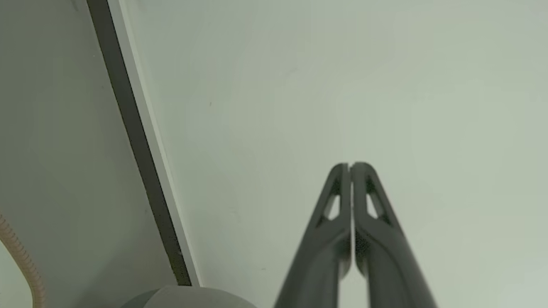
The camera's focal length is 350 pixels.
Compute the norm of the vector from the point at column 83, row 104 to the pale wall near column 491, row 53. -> 0.756 m.
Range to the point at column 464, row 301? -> 0.874 m.
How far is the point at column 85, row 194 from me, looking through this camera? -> 0.717 m.
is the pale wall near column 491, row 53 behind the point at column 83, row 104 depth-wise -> No.
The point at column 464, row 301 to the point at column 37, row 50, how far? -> 1.091 m.
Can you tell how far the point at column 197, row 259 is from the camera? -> 0.980 m.
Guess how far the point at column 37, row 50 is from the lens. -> 0.605 m.
